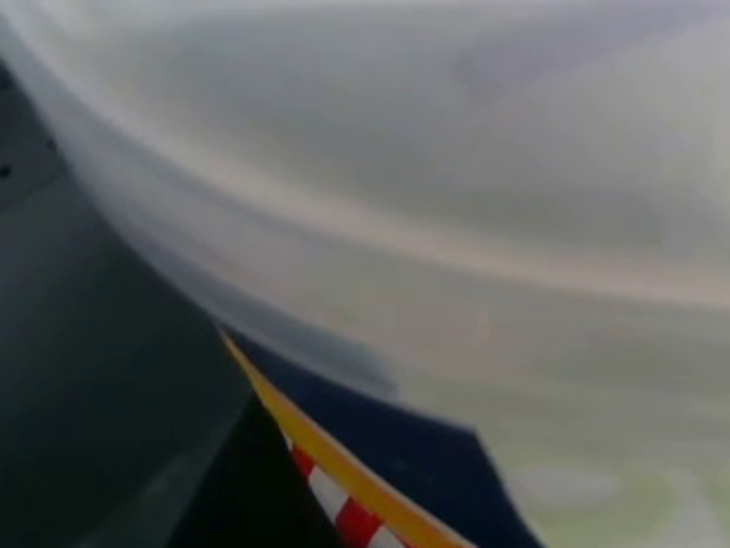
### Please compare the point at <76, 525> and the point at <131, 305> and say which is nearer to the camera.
point at <76, 525>

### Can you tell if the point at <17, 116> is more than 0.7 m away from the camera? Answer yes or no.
no

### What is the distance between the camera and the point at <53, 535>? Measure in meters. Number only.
0.278

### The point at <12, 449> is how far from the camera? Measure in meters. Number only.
0.307

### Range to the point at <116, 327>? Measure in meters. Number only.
0.341

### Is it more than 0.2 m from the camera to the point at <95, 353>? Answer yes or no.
yes

